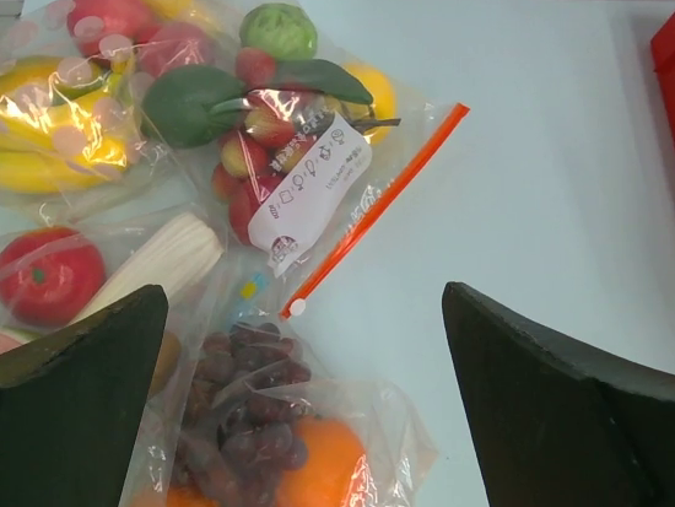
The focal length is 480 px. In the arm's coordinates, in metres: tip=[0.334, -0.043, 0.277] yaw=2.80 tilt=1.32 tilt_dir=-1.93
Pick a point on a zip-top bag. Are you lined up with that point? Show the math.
Zip-top bag: pixel (268, 443)
Going straight down, the gripper lands at: (289, 381)
Gap right in the picture ~ -0.013 m
Gap up in the picture ~ -0.038 m
Picture right, in the arm's axes = (cos(yaw), sin(yaw)) = (cos(2.80), sin(2.80)) = (-0.942, 0.335)
Picture up, in the arm's axes = (-sin(yaw), cos(yaw)) = (-0.335, -0.942)
Move = gap right * picture right + gap up * picture up = -0.013 * (-0.942, 0.335) + (-0.038) * (-0.335, -0.942) = (0.025, 0.031) m
New position = tip + move = (0.334, -0.043) + (0.025, 0.031) = (0.359, -0.012) m
Length of the move = sqrt(0.025**2 + 0.031**2) = 0.040 m
Lined up (within 0.02 m)? 0.040 >= 0.02, so no
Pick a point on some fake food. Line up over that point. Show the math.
Fake food: pixel (323, 474)
Going straight down, the gripper lands at: (289, 381)
Gap right in the picture ~ 0.023 m
Gap up in the picture ~ -0.055 m
Picture right, in the arm's axes = (cos(yaw), sin(yaw)) = (cos(2.80), sin(2.80)) = (-0.942, 0.335)
Picture up, in the arm's axes = (-sin(yaw), cos(yaw)) = (-0.335, -0.942)
Move = gap right * picture right + gap up * picture up = 0.023 * (-0.942, 0.335) + (-0.055) * (-0.335, -0.942) = (-0.003, 0.060) m
New position = tip + move = (0.334, -0.043) + (-0.003, 0.060) = (0.331, 0.017) m
Length of the move = sqrt((-0.003)**2 + 0.060**2) = 0.060 m
Lined up before moving (within 0.02 m)? 0.060 >= 0.02, so no
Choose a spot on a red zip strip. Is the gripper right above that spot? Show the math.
Red zip strip: pixel (378, 205)
Going straight down, the gripper lands at: (289, 381)
Gap right in the picture ~ 0.078 m
Gap up in the picture ~ 0.158 m
Picture right, in the arm's axes = (cos(yaw), sin(yaw)) = (cos(2.80), sin(2.80)) = (-0.942, 0.335)
Picture up, in the arm's axes = (-sin(yaw), cos(yaw)) = (-0.335, -0.942)
Move = gap right * picture right + gap up * picture up = 0.078 * (-0.942, 0.335) + 0.158 * (-0.335, -0.942) = (-0.126, -0.123) m
New position = tip + move = (0.334, -0.043) + (-0.126, -0.123) = (0.208, -0.166) m
Length of the move = sqrt((-0.126)**2 + (-0.123)**2) = 0.176 m
Lined up (within 0.02 m)? 0.176 >= 0.02, so no
